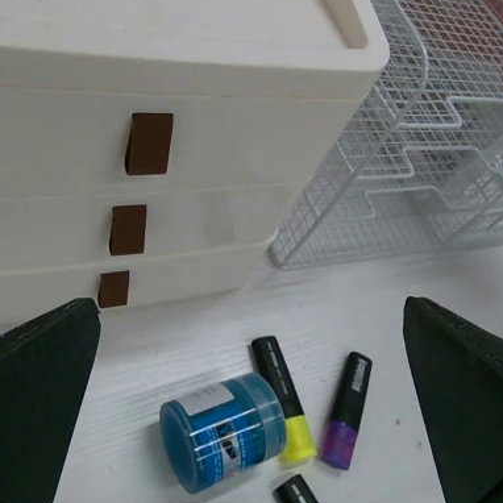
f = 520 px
Once the photo is flipped top to bottom, which side of the frame holds the top brown handle, left or right?

Left.

Would lifting the top brown handle straight up in the picture leave it on the right side of the image?

No.

